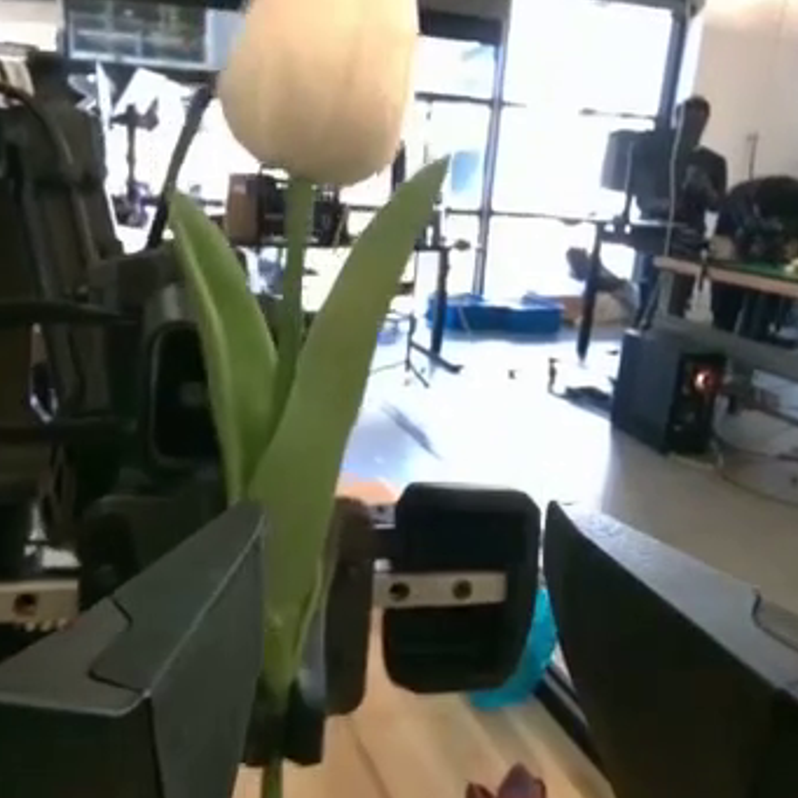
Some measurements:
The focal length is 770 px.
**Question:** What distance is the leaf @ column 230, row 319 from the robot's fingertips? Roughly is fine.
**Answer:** approx 0.06 metres

